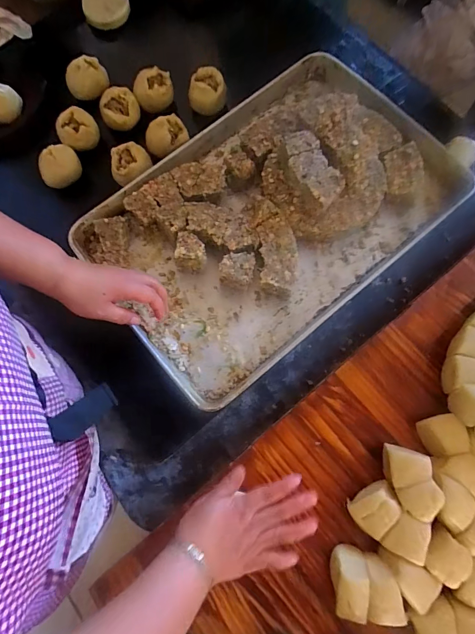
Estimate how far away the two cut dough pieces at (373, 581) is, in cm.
43.6
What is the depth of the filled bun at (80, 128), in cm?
65.8
